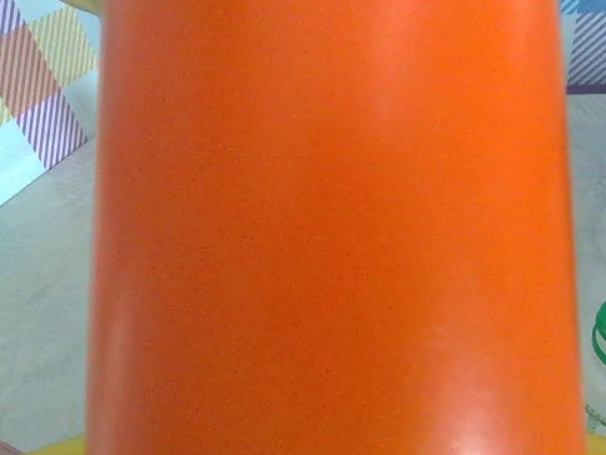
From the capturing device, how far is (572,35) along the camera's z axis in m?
0.599

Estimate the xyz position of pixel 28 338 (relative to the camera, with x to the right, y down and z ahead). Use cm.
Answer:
(-23.2, 9.4, 42.1)

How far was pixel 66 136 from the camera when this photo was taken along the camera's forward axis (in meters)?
0.719

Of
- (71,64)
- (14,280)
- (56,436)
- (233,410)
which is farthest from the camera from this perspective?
(71,64)

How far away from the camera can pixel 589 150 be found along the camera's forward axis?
19.07 inches

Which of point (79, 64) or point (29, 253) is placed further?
point (79, 64)

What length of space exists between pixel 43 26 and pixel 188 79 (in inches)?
29.85

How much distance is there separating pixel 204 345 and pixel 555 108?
1.84 inches

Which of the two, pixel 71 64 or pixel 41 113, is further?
pixel 71 64

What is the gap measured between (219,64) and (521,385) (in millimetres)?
44

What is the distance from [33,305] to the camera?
455 millimetres

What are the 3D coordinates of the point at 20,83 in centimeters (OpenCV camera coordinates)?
(-36.2, -18.5, 65.2)

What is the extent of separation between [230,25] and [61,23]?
783 millimetres

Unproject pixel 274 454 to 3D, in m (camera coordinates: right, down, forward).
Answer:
(-0.003, 0.022, 0.046)

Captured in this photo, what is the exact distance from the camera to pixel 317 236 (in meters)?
0.047

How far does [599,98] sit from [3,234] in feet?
2.332

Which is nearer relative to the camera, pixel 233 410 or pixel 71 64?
pixel 233 410

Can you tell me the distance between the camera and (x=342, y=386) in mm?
46

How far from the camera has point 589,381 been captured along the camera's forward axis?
0.668 feet

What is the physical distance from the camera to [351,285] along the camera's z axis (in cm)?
4.6

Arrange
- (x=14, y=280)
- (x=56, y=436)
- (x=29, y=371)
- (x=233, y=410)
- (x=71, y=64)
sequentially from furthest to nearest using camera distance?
(x=71, y=64)
(x=14, y=280)
(x=29, y=371)
(x=56, y=436)
(x=233, y=410)

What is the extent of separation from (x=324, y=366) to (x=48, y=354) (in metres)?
0.420

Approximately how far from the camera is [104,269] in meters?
0.056
